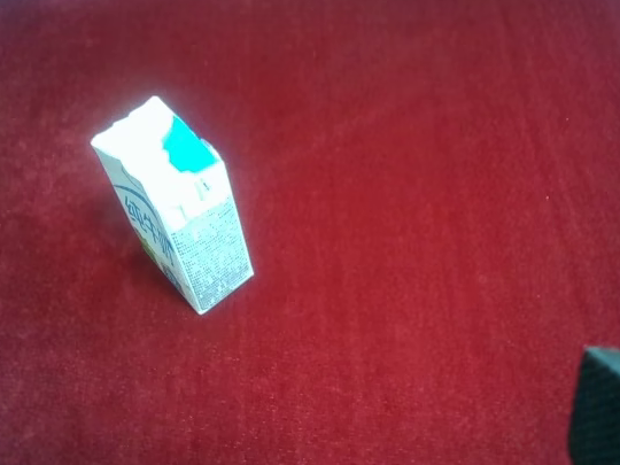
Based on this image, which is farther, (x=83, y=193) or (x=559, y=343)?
(x=83, y=193)

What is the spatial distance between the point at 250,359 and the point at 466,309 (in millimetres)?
127

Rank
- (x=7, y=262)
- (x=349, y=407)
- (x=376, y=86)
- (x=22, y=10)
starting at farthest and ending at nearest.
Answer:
1. (x=22, y=10)
2. (x=376, y=86)
3. (x=7, y=262)
4. (x=349, y=407)

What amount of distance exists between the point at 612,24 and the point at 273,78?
25.6cm

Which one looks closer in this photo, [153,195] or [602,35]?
[153,195]

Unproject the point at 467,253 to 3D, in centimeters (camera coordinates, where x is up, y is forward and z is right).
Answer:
(-1.3, 42.6, 9.6)

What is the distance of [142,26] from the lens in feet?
1.841

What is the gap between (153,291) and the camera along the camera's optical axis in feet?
1.388

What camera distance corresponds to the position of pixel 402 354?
0.390 meters

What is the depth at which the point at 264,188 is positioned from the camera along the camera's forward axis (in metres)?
0.463

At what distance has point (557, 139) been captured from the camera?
47.3cm

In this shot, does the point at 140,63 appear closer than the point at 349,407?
No

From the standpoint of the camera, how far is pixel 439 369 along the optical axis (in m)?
0.384

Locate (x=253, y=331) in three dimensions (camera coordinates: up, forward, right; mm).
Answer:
(-57, 404, -33)

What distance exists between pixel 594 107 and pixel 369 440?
0.926 ft

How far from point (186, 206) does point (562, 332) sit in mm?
218

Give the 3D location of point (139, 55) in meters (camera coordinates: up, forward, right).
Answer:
(0.133, 0.542, -0.128)

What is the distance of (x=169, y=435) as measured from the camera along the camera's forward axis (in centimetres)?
37.2

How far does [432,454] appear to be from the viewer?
35.8 cm

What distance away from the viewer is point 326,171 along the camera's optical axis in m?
0.468

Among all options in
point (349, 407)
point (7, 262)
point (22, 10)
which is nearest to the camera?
point (349, 407)

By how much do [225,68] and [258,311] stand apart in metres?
0.208

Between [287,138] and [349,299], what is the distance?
13.4cm
